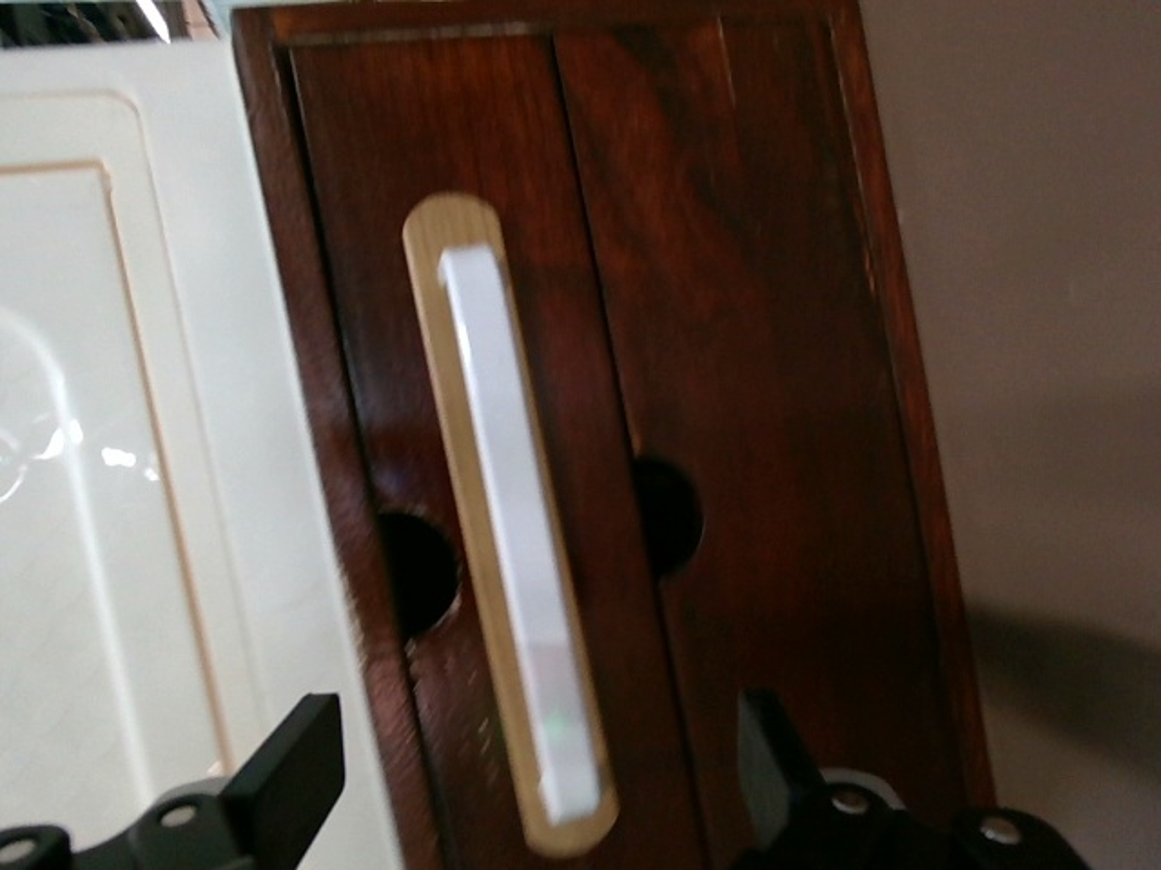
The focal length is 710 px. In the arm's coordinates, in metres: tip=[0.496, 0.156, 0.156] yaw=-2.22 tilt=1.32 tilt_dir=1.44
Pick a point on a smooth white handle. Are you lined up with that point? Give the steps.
Smooth white handle: at (517, 564)
Going straight down, the gripper lands at: (1080, 522)
Error right in the picture ≈ -0.030 m
Error up in the picture ≈ 0.002 m
Picture right, in the arm's axes = (cos(yaw), sin(yaw)) = (cos(-2.22), sin(-2.22)) = (-0.605, -0.797)
Picture up, in the arm's axes = (-sin(yaw), cos(yaw)) = (0.797, -0.605)
Move = error right × picture right + error up × picture up = -0.030 × (-0.605, -0.797) + 0.002 × (0.797, -0.605) = (0.020, 0.023) m
Target = tip + move = (0.496, 0.156) + (0.020, 0.023) = (0.516, 0.179) m
Length of the move = √(0.020² + 0.023²) = 0.030 m
Lined up (within 0.02 m)? 0.030 ≥ 0.02, so no
